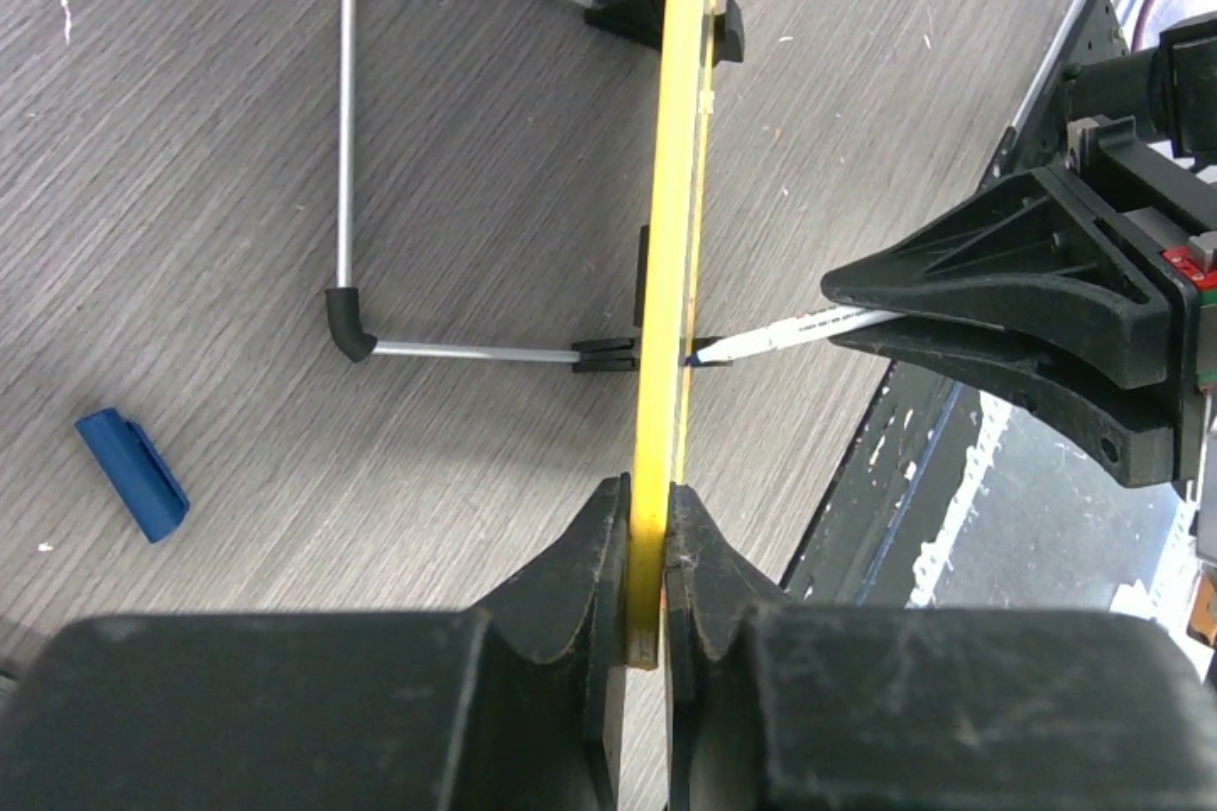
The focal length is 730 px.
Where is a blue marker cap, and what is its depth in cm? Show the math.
Position in the image: (119, 443)
Edge pixels: (98, 412), (175, 529)
Size in pixels = √((175 − 98)² + (529 − 412)²) = 140 px
Physical size ≈ 4.1 cm
Distance = focal length × physical size ÷ size in pixels = 730 × 4.1 ÷ 140 = 21.4 cm
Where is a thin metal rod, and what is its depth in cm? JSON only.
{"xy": [387, 347], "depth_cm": 26.4}
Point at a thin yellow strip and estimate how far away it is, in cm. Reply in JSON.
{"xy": [687, 63], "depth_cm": 11.6}
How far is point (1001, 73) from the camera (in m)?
0.49
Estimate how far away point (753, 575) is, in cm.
9.4
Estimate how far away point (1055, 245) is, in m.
0.22
